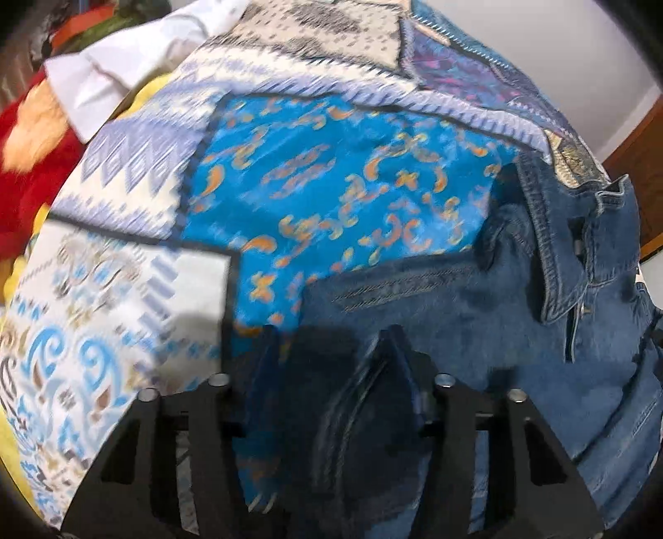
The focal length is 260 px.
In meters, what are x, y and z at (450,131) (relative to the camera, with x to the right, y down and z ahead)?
(0.083, -0.094, 0.145)

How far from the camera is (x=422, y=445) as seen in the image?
0.297 ft

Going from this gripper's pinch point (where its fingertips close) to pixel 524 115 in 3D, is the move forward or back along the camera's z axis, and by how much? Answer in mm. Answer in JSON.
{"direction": "forward", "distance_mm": 33}

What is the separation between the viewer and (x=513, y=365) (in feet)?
0.36

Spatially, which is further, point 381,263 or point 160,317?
point 381,263

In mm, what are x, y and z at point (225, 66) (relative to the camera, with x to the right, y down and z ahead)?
(-94, -177, 158)

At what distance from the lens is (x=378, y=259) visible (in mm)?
138

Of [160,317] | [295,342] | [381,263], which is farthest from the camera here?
[381,263]

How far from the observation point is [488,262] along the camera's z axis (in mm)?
133

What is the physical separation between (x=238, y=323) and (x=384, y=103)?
6.49 inches

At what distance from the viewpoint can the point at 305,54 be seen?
0.19 m

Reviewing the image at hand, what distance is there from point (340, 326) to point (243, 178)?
9.0 centimetres

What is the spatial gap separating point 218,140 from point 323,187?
0.07 m

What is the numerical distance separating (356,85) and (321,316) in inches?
6.46

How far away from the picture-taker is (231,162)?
12.0 cm

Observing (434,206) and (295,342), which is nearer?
(295,342)

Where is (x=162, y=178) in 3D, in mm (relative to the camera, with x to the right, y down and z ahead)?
(-90, -47, 108)

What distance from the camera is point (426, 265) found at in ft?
0.45

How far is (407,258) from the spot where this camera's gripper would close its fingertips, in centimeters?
6.0

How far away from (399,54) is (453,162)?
0.723 feet

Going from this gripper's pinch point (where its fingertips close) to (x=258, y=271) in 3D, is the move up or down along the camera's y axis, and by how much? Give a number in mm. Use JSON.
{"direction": "up", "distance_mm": 33}

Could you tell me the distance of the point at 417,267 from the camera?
137 mm

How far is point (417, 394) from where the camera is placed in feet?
0.23

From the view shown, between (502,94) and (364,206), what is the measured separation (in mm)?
257

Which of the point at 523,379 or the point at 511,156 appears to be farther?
the point at 511,156

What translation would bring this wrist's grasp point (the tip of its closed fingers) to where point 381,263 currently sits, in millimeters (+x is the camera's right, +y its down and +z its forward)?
(28, -37, 7)

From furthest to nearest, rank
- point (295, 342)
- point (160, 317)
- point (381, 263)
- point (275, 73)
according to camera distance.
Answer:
point (275, 73)
point (381, 263)
point (295, 342)
point (160, 317)
